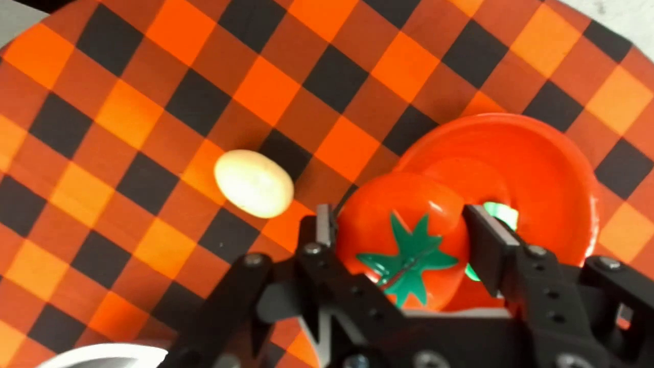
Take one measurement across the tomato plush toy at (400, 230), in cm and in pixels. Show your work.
Actual size: about 5.5 cm
Edge pixels: (352, 195), (463, 275)
Size in the image = sqrt((463 - 352)^2 + (275 - 195)^2) = 137 px
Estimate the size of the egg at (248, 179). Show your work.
Actual size: about 6.3 cm
Edge pixels: (218, 159), (288, 206)
Size in the image = sqrt((288 - 218)^2 + (206 - 159)^2) = 84 px
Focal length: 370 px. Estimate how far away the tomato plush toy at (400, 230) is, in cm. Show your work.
Depth = focal length * actual size / size in the image = 370 * 5.5 / 137 = 14.9 cm
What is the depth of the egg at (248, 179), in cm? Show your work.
Depth = focal length * actual size / size in the image = 370 * 6.3 / 84 = 27.8 cm
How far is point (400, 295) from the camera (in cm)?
14.3
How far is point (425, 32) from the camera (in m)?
0.293
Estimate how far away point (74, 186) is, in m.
0.311
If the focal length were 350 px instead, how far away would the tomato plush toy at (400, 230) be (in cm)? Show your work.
Depth = focal length * actual size / size in the image = 350 * 5.5 / 137 = 14.1 cm
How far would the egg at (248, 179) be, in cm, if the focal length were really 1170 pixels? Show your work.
Depth = focal length * actual size / size in the image = 1170 * 6.3 / 84 = 87.8 cm
